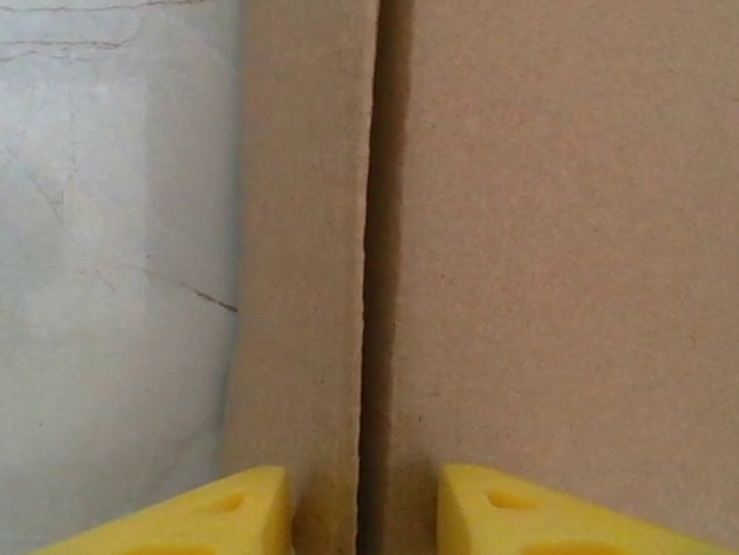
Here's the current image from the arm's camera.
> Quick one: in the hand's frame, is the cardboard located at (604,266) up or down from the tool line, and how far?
0.023 m up.
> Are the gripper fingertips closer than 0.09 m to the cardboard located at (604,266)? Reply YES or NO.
YES.
